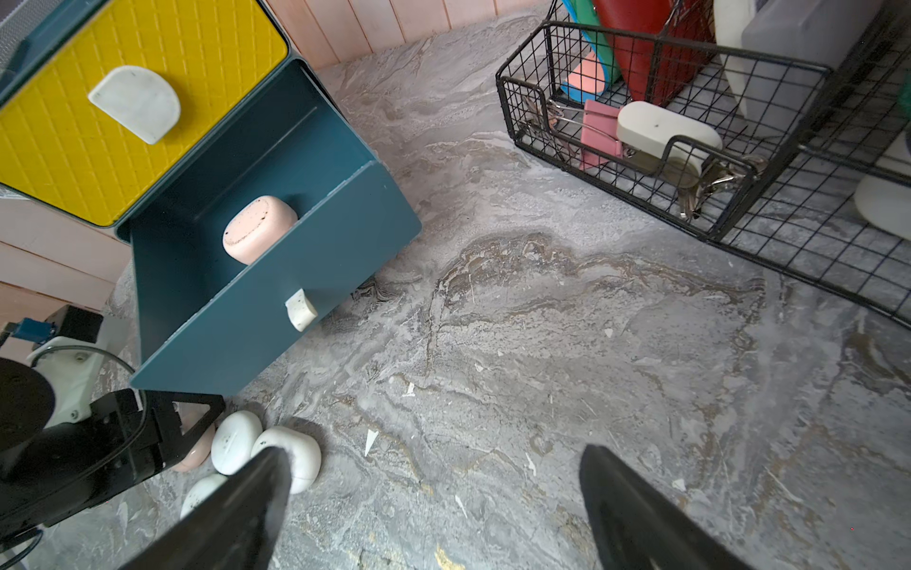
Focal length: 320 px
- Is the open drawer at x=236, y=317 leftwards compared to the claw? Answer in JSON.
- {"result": true}
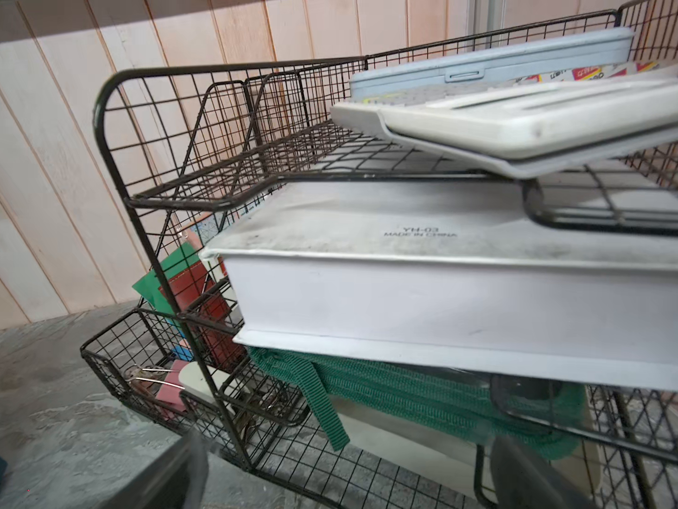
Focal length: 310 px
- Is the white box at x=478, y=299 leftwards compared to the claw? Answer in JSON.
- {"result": false}
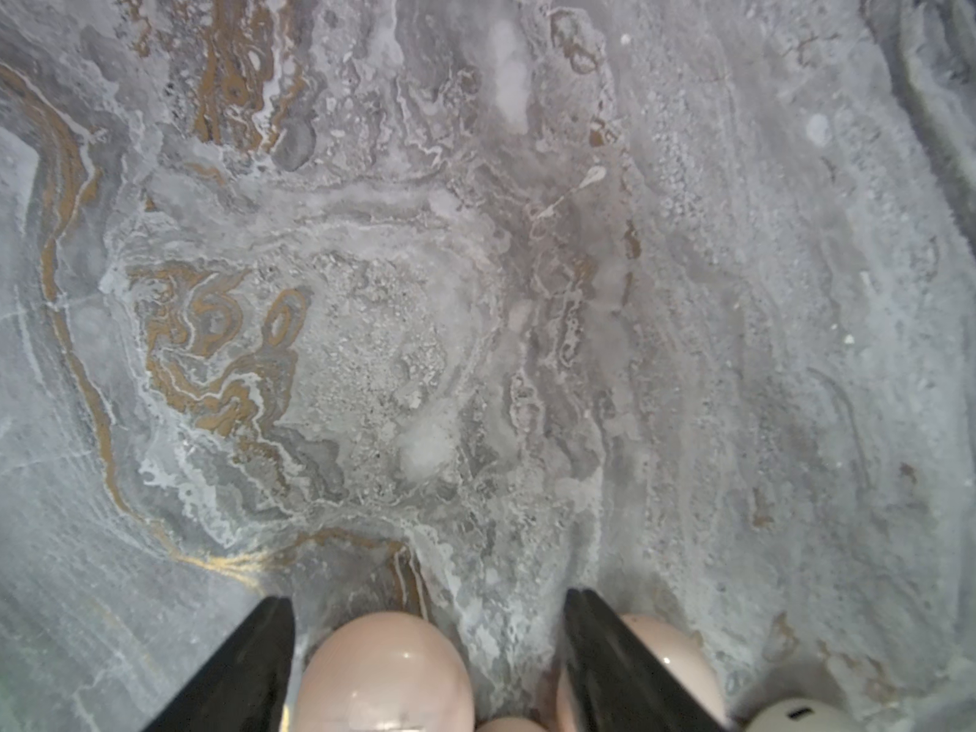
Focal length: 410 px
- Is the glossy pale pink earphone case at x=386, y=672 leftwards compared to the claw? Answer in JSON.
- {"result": true}
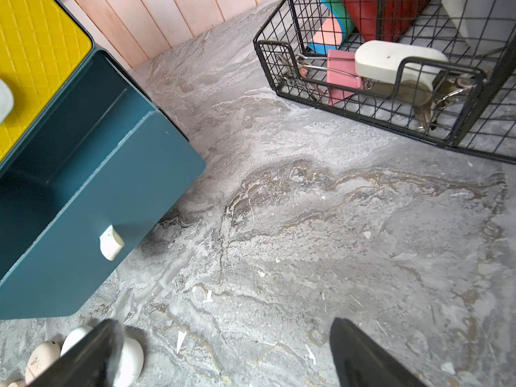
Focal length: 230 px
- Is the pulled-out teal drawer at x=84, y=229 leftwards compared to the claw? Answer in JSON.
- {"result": true}
